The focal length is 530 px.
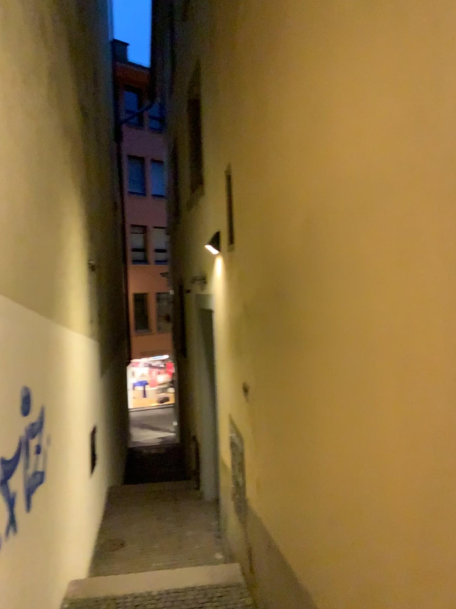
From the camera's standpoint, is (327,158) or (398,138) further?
(327,158)

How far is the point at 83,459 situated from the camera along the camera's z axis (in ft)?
14.2

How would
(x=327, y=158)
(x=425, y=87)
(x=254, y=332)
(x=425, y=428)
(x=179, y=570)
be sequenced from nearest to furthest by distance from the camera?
(x=425, y=87)
(x=425, y=428)
(x=327, y=158)
(x=254, y=332)
(x=179, y=570)

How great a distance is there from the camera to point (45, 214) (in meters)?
3.31

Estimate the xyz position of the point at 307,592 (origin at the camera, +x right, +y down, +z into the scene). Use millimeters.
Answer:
(324, 1172, 2183)

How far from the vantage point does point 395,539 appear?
55.6 inches

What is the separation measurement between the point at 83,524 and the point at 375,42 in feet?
13.8

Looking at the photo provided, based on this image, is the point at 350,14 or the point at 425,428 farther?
the point at 350,14

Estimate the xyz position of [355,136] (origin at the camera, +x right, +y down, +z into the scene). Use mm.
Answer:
(376, -496, 1560)

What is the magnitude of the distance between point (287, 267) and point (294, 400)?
1.92ft

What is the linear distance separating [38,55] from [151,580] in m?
3.74

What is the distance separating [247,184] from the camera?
2981 mm

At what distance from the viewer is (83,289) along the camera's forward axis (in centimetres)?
491

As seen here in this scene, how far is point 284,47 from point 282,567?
2586 mm

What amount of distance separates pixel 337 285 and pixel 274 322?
3.55 feet

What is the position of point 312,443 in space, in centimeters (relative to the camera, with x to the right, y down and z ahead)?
(34, 56, 215)

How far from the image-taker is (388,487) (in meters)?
1.45

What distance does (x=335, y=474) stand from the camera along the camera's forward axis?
6.11 feet

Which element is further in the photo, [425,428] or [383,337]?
[383,337]

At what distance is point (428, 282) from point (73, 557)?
12.7 feet

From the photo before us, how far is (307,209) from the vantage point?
2050 millimetres

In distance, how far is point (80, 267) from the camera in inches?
190

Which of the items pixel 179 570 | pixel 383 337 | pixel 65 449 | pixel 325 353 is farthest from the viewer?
pixel 179 570
